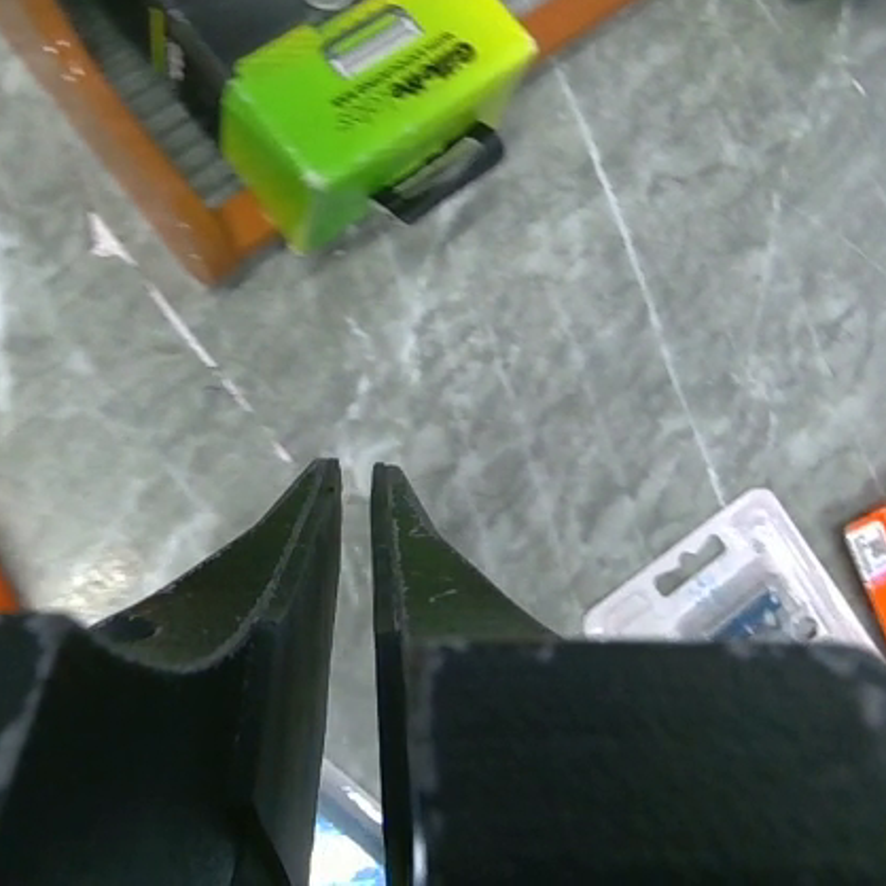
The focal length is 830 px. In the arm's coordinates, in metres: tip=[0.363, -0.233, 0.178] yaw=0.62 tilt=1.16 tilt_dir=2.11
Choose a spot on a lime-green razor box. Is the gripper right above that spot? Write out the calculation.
Lime-green razor box: at (352, 92)
Spot straight below the gripper: (288, 549)
Error right in the picture ~ 0.008 m
Error up in the picture ~ 0.138 m
Picture right, in the arm's axes = (cos(yaw), sin(yaw)) = (cos(0.62), sin(0.62)) = (0.814, 0.581)
Picture up, in the arm's axes = (-sin(yaw), cos(yaw)) = (-0.581, 0.814)
Move = error right * picture right + error up * picture up = 0.008 * (0.814, 0.581) + 0.138 * (-0.581, 0.814) = (-0.074, 0.117) m
New position = tip + move = (0.363, -0.233) + (-0.074, 0.117) = (0.289, -0.116) m
Distance to move = sqrt((-0.074)**2 + 0.117**2) = 0.138 m
Lined up (within 0.02 m)? 0.138 >= 0.02, so no
